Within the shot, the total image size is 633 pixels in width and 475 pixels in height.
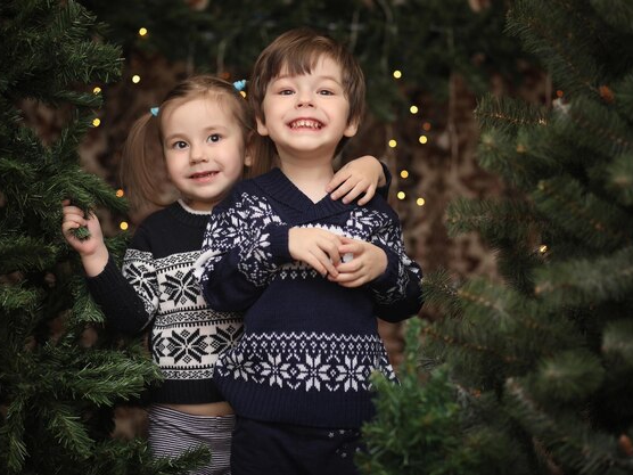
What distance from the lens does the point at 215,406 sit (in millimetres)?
2287

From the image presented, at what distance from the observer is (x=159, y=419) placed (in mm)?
2313

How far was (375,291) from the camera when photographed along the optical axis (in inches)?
83.5

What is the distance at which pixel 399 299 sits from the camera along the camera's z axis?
7.11 feet

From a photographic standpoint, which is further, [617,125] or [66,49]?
[66,49]

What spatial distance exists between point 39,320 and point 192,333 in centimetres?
41

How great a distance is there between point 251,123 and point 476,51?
175cm

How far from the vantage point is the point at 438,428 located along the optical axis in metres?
1.48

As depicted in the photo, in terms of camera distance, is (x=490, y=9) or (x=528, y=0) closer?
(x=528, y=0)

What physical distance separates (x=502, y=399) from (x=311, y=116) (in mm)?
918

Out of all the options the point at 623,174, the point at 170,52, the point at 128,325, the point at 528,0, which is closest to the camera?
the point at 623,174

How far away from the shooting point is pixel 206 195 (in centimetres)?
237

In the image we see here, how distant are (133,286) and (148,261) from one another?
3.6 inches

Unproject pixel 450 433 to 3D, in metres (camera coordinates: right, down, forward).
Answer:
(0.24, 0.35, 1.51)

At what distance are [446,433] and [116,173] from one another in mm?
2790

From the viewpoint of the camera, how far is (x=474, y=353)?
5.18ft

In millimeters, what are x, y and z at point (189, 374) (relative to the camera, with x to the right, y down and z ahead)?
(-336, 362, 2265)

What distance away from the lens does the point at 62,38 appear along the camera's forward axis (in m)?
1.97

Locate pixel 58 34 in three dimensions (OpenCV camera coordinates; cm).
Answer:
(-59, -46, 195)

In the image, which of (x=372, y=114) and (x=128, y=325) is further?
(x=372, y=114)

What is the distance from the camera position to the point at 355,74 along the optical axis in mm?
2257

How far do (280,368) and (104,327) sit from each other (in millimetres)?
521

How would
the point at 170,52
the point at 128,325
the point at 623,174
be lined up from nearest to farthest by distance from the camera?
the point at 623,174 < the point at 128,325 < the point at 170,52
